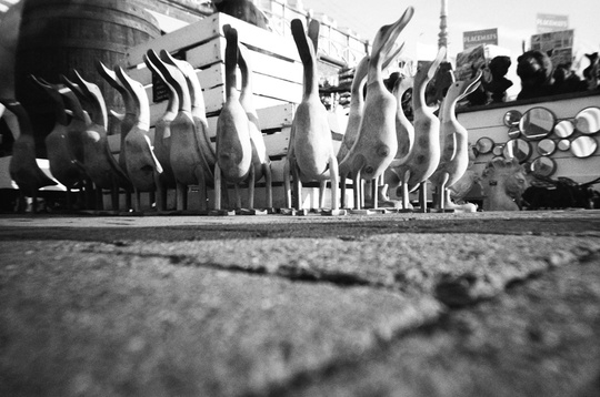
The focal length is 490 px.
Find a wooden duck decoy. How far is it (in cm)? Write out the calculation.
Position in the image: (376, 118)
Opposite edges: (358, 209), (409, 7)
Size in the image = √((409 - 358)² + (209 - 7)²) = 208 px
Real size ≈ 41.7 cm
Depth = focal length × real size / size in the image = 490 × 41.7 / 208 = 98.2 cm
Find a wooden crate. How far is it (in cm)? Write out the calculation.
Position in the image: (211, 62)
Opposite edges: (127, 56), (300, 67)
Size in the image = √((300 - 127)² + (67 - 56)²) = 173 px
Real size ≈ 50.6 cm
Depth = focal length × real size / size in the image = 490 × 50.6 / 173 = 143.3 cm
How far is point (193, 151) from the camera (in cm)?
102.5
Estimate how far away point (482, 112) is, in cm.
199.0
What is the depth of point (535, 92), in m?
1.88
